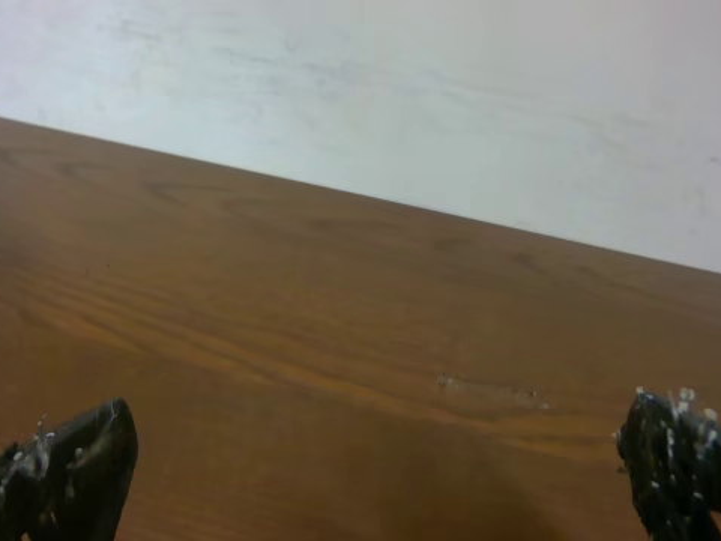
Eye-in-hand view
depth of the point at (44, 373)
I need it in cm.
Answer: The camera is 30.7 cm from the point at (44, 373).
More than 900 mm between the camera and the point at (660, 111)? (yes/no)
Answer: No
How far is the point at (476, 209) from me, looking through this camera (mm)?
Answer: It's about 607 mm away.
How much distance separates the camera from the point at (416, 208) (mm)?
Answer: Depth: 593 mm.
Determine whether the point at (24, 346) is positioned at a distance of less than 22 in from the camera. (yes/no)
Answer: Yes
